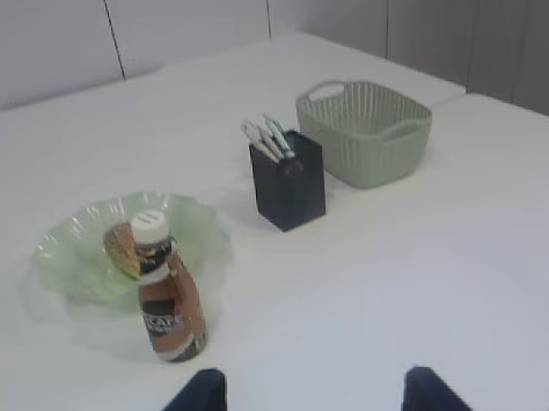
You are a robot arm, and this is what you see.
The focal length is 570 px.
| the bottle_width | 5.2 centimetres |
